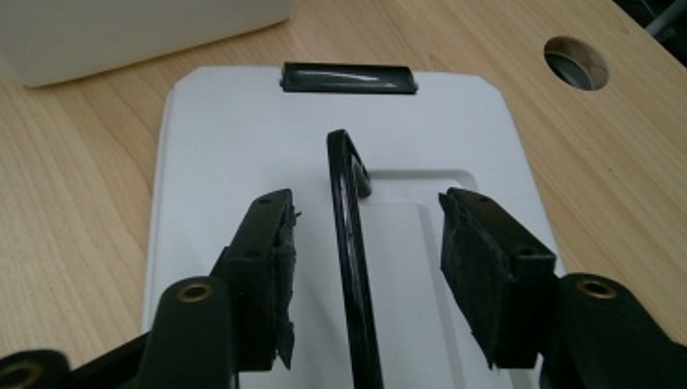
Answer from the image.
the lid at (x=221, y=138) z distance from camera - 177mm.
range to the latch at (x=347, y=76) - 202mm.
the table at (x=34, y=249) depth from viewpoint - 168mm.
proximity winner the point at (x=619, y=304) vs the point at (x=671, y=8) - The point at (x=619, y=304).
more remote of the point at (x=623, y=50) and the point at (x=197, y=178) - The point at (x=623, y=50).
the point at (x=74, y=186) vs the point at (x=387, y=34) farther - The point at (x=387, y=34).
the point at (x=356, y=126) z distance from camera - 193mm.
